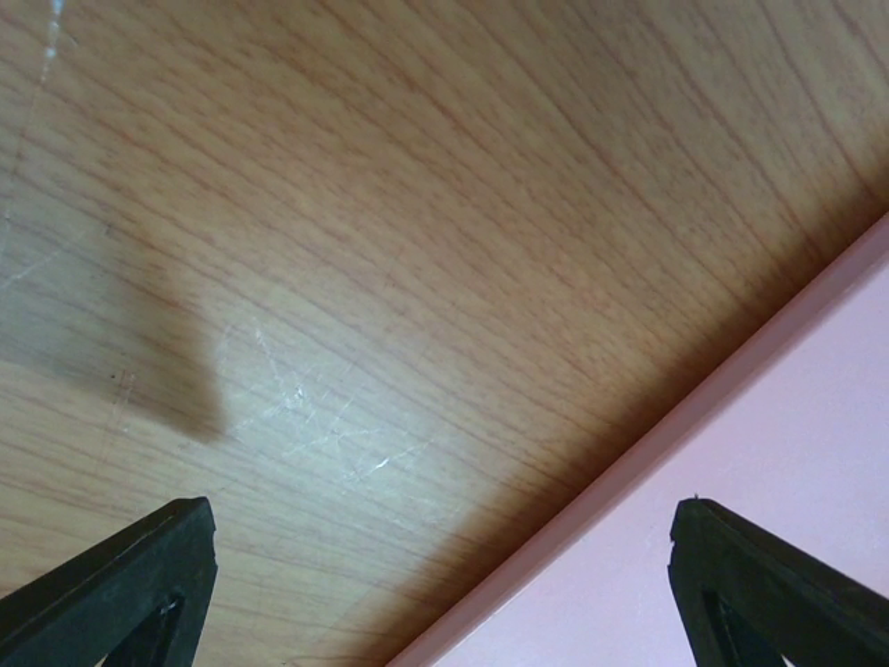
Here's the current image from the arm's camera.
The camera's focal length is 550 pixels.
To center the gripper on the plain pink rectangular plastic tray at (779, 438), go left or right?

right

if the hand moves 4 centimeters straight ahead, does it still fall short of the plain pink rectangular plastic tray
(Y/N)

Y

